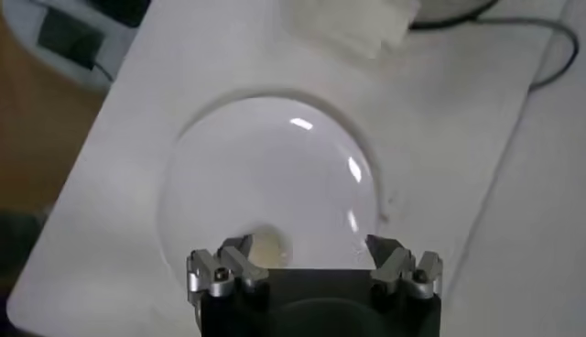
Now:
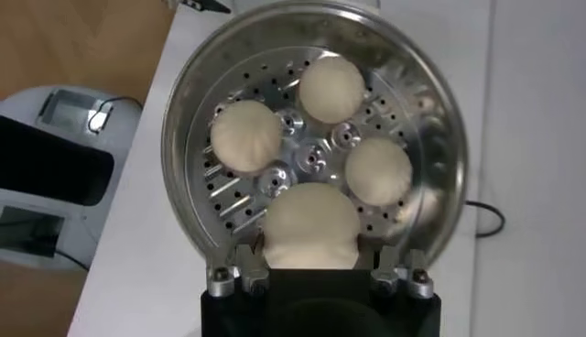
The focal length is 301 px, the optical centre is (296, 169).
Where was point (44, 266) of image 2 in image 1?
[82, 75]
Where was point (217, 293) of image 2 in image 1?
on the gripper
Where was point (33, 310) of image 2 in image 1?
[66, 128]
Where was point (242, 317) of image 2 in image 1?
on the gripper
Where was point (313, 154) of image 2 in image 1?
out of view
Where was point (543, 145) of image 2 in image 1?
out of view
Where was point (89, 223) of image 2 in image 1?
[128, 45]
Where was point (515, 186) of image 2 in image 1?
out of view
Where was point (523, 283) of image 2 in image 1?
[560, 145]
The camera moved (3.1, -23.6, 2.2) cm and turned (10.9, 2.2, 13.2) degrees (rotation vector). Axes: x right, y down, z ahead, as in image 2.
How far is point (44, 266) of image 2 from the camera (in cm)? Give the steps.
In image 1: (82, 75)
Lens distortion: small
Corrected for the turn = (82, 75) rotated by (-10.9, -2.2, -13.2) degrees = (60, 185)
Disparity in y = 185 - 266 = -81 px
Pixels from centre = 185 - 169 = 16 px
Depth = (focal length * move down - pixels from centre * move ahead) / disparity = (301 * (-23.6) - 16 * 2.2) / (-81) = (-7103.6 - 35.2) / (-81) = -7138.8 / (-81) = 88.1 cm
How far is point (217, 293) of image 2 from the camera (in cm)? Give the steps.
In image 1: it moves with the camera, so can't triangulate
Depth by eye: about 13.8 cm
